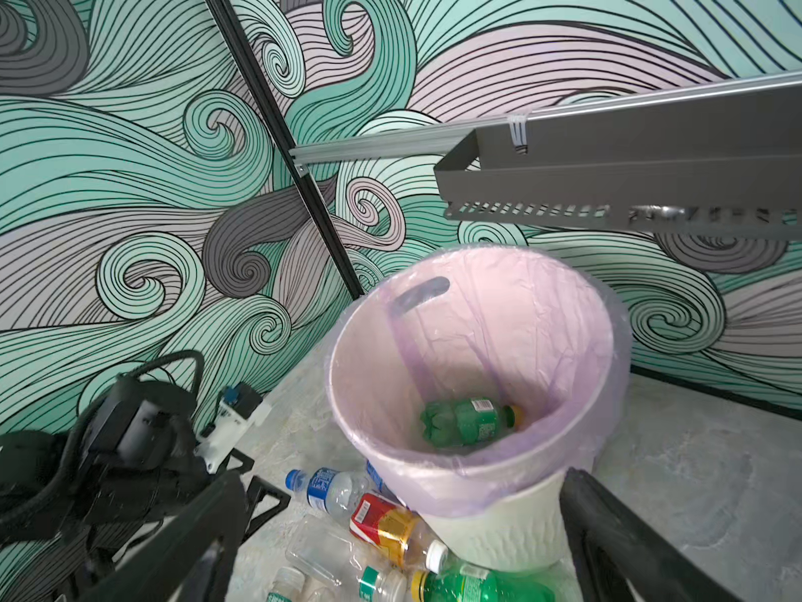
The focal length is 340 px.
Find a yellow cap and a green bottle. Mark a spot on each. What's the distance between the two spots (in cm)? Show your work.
Yellow cap: at (419, 575), depth ~ 41.8 cm
Green bottle: at (473, 421), depth ~ 50.1 cm
Gap across the image ~ 17.2 cm
Depth gap = 50.1 - 41.8 = 8.3 cm
Straight-line distance = sqrt(gap across the image**2 + depth gap**2) = sqrt(17.2**2 + 8.3**2) = 19.1 cm
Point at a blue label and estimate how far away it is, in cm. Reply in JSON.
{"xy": [319, 483], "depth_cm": 52.1}
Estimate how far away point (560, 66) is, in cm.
39.7
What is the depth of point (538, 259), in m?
0.366
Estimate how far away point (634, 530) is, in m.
0.070
